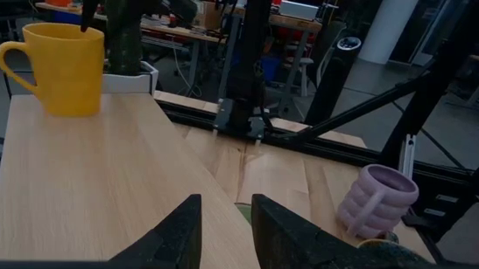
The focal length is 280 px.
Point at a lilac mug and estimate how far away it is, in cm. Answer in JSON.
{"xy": [382, 195], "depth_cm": 41.9}
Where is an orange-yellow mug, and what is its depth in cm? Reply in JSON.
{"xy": [65, 52], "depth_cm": 31.3}
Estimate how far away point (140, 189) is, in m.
0.263
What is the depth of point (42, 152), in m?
0.281
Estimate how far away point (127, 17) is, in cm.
51.9
